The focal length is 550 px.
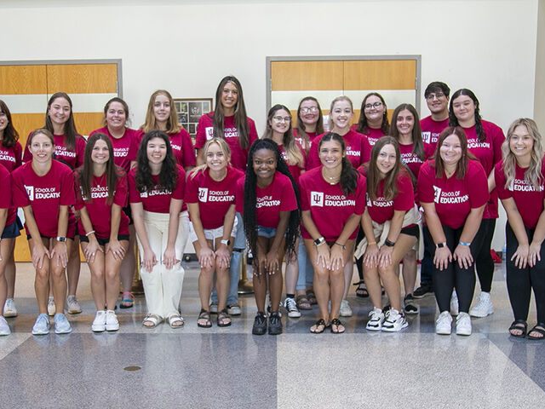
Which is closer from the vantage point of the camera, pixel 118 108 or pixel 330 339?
pixel 330 339

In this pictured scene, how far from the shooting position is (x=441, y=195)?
3.88 meters

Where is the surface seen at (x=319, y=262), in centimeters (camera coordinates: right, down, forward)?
(33, 41, 388)

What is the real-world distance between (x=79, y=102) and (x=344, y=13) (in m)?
3.25

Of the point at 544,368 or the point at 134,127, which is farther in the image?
the point at 134,127

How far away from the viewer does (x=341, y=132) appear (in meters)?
4.53

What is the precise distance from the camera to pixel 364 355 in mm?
3415

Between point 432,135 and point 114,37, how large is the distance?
382 centimetres

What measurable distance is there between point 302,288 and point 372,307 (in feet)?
1.96

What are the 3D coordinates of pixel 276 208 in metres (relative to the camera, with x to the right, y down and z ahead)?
(0.03, 0.03, 3.85)

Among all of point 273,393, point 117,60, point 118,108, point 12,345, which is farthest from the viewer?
point 117,60

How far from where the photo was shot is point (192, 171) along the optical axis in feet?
13.5

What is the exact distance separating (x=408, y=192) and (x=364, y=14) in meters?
3.17

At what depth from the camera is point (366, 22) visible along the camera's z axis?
6.28m

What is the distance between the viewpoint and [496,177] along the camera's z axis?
3845mm

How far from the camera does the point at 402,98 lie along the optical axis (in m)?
6.37

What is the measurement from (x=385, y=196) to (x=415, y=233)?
410 mm

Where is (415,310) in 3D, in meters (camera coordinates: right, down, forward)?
(1.14, 0.84, 4.37)

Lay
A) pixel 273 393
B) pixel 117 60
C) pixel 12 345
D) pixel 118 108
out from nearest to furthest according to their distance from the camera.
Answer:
pixel 273 393 < pixel 12 345 < pixel 118 108 < pixel 117 60

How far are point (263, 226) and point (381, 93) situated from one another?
3105 mm

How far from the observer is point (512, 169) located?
12.3ft

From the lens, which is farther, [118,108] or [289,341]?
[118,108]

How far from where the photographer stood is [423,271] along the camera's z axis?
195 inches
